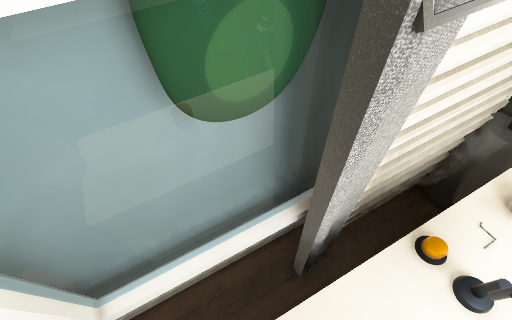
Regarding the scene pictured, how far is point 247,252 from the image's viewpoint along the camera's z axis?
1.545 m

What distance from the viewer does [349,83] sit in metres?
0.434

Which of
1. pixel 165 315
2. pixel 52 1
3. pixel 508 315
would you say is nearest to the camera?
pixel 52 1

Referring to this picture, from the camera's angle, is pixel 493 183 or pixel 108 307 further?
pixel 493 183

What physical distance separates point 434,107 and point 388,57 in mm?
633

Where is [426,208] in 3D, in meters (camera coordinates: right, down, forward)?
(1.166, 0.332, 1.688)

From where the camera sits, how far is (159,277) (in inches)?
35.53

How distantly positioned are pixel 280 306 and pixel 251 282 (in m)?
0.207

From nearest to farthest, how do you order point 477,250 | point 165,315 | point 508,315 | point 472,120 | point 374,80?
point 374,80
point 508,315
point 477,250
point 472,120
point 165,315

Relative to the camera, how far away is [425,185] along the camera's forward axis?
1.709m

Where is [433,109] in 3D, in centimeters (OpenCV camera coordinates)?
(60.0, -17.1, 83.4)

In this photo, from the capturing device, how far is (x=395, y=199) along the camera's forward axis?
1.740 meters

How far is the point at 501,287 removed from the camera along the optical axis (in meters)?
0.645

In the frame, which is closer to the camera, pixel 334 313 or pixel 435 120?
pixel 334 313

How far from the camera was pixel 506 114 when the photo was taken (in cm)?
135.6

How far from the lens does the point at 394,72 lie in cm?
38.0

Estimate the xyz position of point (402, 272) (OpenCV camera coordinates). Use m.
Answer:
(0.479, 0.368, 0.806)

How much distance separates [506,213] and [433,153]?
1.681 feet

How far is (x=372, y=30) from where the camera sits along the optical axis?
35.0 cm

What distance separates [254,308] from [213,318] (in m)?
0.233

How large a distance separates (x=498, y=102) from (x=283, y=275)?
4.818 feet

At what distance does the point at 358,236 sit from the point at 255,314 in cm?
79.3

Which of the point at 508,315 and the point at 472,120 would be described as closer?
the point at 508,315
